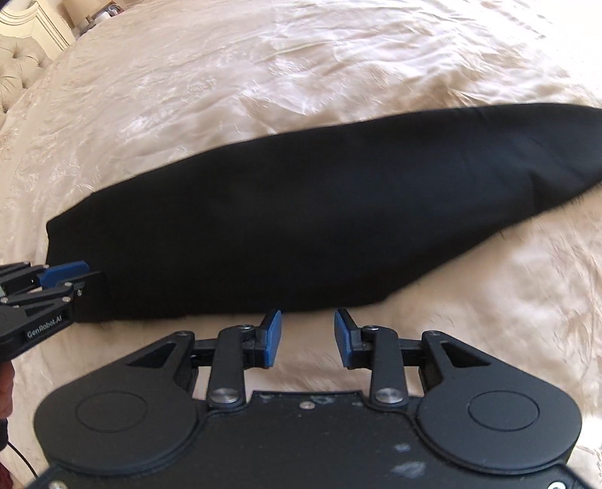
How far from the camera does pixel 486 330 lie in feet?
0.544

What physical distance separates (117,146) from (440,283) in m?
0.413

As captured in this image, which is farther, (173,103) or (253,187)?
(173,103)

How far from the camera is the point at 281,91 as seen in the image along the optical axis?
27.2 centimetres

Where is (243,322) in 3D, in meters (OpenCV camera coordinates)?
(-0.049, 0.056, 0.199)

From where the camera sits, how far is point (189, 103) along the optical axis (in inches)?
11.91

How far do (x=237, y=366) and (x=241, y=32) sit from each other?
50.6 centimetres

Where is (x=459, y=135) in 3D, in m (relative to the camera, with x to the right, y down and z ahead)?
(0.143, -0.106, 0.223)

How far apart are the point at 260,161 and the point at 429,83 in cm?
19.9

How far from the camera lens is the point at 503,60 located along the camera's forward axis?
256 mm

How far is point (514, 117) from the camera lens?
0.217m

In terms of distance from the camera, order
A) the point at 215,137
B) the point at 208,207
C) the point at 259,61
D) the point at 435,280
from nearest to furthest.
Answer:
the point at 435,280 < the point at 208,207 < the point at 215,137 < the point at 259,61

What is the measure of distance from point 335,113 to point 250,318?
0.205m

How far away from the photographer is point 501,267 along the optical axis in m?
0.178

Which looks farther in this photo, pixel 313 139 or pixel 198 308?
pixel 313 139

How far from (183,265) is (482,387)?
206mm

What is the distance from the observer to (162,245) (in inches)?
8.42

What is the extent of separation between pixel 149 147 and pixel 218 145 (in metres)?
0.108

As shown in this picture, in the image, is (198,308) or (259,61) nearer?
(198,308)

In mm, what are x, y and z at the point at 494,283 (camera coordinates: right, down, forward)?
(139, 27, 175)

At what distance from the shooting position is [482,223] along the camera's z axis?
18.6 centimetres

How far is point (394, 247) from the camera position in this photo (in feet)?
0.634

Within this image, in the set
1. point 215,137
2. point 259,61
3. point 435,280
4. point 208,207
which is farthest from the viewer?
point 259,61
